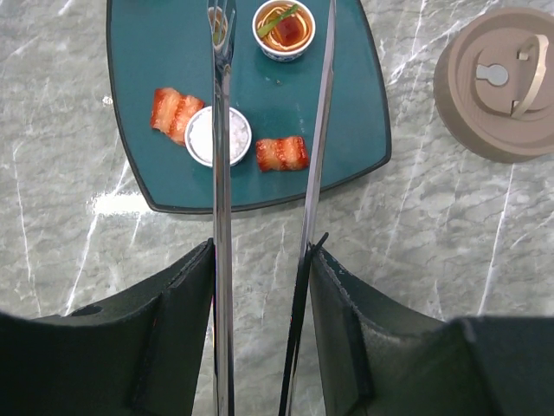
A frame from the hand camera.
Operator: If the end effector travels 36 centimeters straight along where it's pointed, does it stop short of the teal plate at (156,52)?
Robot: no
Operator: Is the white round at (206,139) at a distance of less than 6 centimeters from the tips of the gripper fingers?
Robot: no
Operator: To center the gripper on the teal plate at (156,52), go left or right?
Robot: left
